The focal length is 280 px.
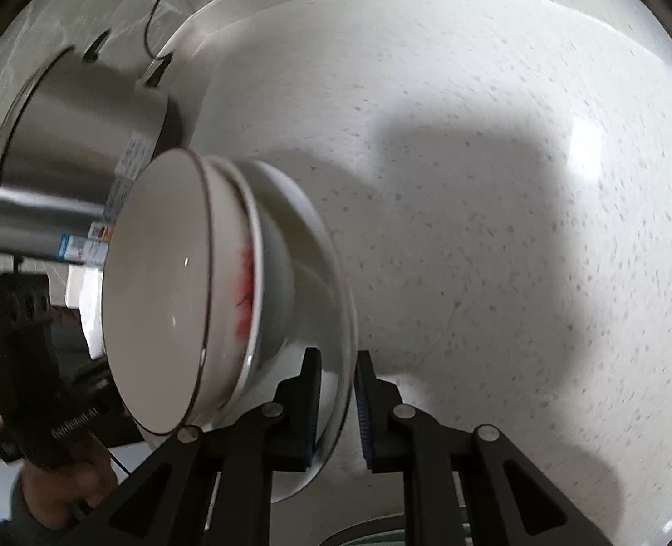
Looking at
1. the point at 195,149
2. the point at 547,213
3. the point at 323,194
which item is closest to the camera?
the point at 547,213

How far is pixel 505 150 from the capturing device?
10.5 centimetres

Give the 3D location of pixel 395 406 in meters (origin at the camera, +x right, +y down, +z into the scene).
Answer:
(0.019, 0.041, 0.077)

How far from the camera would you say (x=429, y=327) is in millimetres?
115

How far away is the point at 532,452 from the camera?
0.270 ft

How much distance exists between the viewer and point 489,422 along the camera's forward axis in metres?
0.10

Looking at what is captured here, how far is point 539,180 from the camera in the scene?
0.10 m

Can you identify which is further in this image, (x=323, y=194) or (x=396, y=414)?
(x=323, y=194)

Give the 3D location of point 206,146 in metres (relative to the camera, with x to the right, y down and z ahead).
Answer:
(-0.119, -0.118, 0.219)

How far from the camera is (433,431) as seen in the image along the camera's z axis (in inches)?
2.53

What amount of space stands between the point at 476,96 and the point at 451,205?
68mm

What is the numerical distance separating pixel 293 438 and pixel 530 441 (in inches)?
4.15

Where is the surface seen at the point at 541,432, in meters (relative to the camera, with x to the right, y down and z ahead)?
(0.092, 0.070, 0.083)

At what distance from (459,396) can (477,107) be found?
0.468 ft

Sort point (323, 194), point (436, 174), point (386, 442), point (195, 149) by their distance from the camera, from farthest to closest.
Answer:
point (195, 149) > point (323, 194) > point (436, 174) > point (386, 442)

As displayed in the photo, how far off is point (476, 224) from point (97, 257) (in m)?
0.32

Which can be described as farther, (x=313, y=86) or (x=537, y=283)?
(x=313, y=86)

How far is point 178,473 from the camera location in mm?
47

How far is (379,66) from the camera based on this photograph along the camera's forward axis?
14.2cm

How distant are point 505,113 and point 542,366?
0.12 meters

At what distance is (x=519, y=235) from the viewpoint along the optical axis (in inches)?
3.96

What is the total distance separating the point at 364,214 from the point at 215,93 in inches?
9.40

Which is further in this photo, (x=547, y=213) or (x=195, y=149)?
(x=195, y=149)
